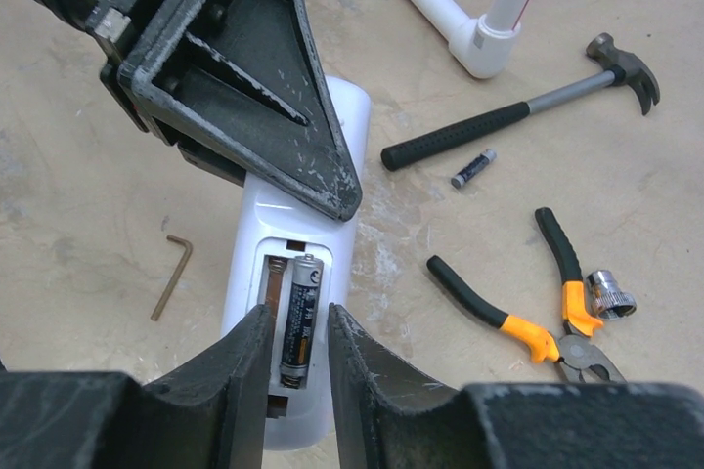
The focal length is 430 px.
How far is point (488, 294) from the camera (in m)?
0.288
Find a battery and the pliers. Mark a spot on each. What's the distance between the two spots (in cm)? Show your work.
Battery: at (297, 341), depth ≈ 15.0 cm
Pliers: at (571, 352), depth ≈ 25.8 cm
Offset in the image plane ≈ 16.9 cm
Depth offset = 25.8 - 15.0 = 10.8 cm
Straight-line distance = sqrt(offset in the image plane^2 + depth offset^2) = sqrt(16.9^2 + 10.8^2) = 20.1 cm
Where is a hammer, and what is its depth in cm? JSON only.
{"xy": [626, 68], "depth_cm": 35.3}
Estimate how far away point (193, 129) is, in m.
0.140
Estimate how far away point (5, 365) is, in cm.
27.9
